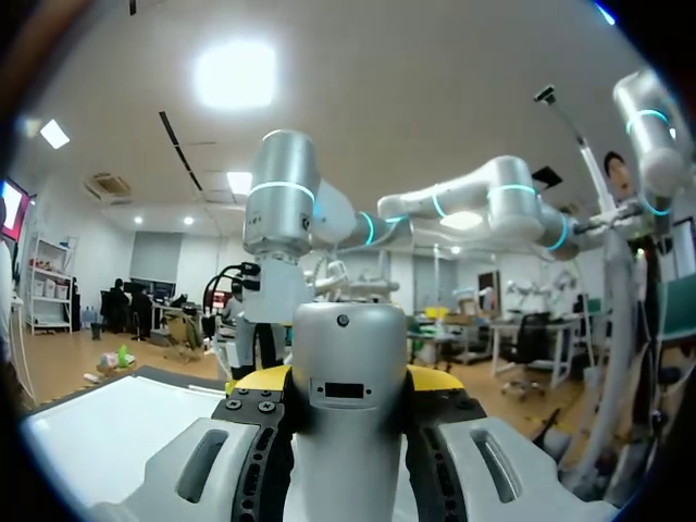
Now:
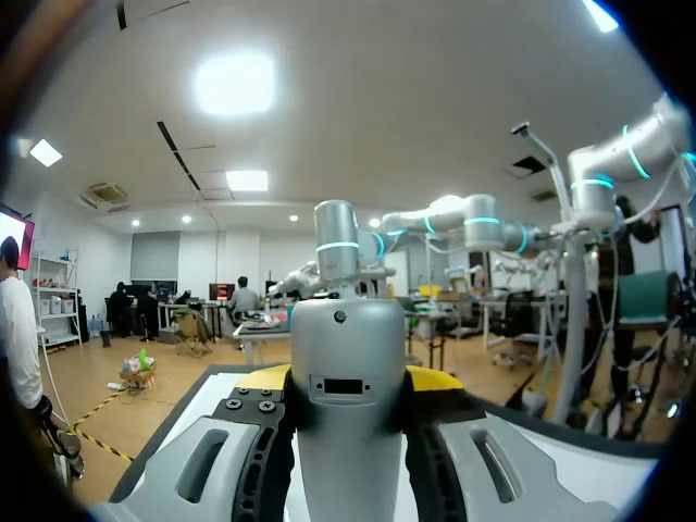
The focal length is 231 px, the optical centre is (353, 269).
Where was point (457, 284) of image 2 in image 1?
[465, 306]
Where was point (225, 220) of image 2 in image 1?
[227, 225]
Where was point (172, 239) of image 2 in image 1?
[174, 241]
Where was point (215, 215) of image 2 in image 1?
[217, 219]
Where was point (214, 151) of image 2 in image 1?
[215, 148]
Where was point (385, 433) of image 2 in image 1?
on the gripper
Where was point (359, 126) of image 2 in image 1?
[365, 127]
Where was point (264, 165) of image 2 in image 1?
hidden
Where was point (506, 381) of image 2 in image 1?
[516, 413]
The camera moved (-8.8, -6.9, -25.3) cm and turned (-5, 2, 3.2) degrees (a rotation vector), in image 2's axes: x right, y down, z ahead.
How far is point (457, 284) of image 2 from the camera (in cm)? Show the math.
Same point in image 1: (465, 306)
Lens distortion: too large to triangulate
Depth ≈ 422.4 cm
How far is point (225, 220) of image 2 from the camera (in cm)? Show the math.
Same point in image 1: (227, 225)
Lens distortion: too large to triangulate
Depth ≈ 419.5 cm
